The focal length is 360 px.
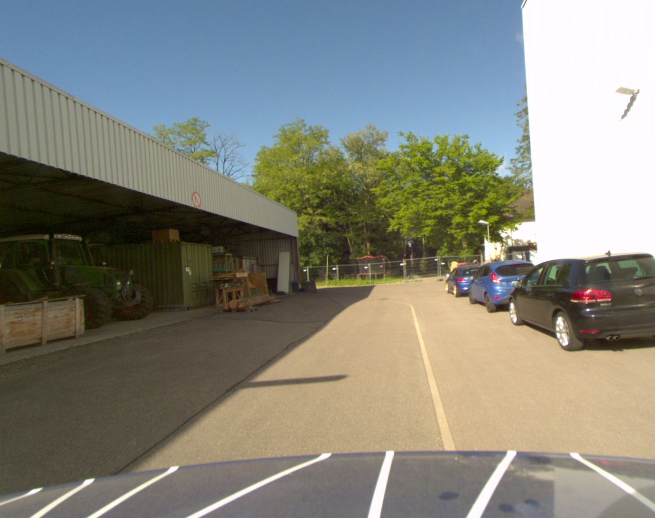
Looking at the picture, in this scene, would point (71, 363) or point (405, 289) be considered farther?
point (405, 289)

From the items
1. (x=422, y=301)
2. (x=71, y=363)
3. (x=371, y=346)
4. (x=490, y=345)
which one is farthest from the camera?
(x=422, y=301)

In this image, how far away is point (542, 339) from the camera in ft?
21.3

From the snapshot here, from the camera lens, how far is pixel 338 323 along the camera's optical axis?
10816mm

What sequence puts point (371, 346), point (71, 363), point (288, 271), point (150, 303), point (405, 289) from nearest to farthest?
point (371, 346)
point (71, 363)
point (150, 303)
point (405, 289)
point (288, 271)

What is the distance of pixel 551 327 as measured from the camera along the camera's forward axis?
17.5 ft

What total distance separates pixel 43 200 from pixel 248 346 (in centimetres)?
1340

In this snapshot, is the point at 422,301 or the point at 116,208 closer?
the point at 422,301

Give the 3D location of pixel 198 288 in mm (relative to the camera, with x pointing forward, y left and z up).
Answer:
(17335, 5466, -1335)

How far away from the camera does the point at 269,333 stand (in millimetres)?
9883

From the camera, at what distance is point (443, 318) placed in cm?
1070

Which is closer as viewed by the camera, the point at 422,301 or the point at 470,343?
the point at 470,343

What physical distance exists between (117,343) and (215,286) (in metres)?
7.26

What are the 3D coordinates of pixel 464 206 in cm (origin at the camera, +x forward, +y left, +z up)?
(3455, -1405, 524)

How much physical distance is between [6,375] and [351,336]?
20.5ft

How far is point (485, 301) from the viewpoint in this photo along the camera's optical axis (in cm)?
992

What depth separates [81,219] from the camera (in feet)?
67.4

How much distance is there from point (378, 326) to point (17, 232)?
67.9ft

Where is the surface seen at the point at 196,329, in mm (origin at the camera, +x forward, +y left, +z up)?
(11759, 3786, -2143)

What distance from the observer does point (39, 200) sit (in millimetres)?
16785

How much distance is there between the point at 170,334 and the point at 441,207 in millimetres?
28076

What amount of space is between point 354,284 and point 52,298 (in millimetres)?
23959

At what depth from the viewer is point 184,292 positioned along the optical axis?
16307mm
